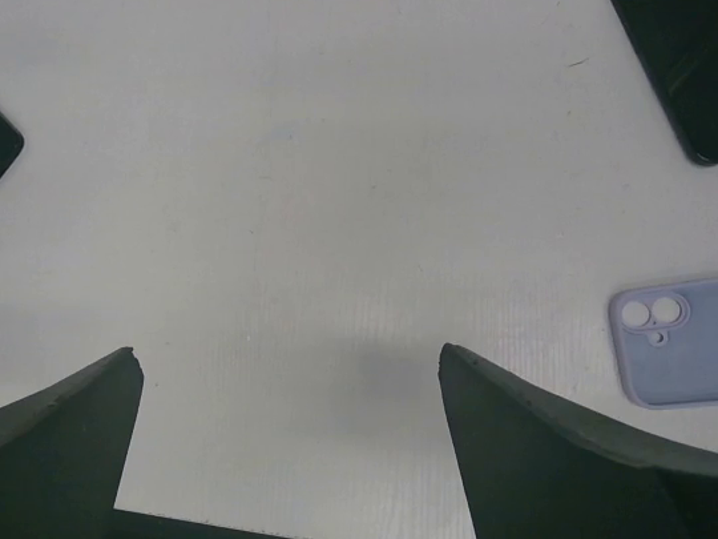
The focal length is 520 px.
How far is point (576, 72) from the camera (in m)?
0.354
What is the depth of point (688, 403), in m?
0.314
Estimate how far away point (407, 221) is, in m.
0.374
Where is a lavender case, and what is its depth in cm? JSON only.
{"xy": [669, 342], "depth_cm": 32.1}
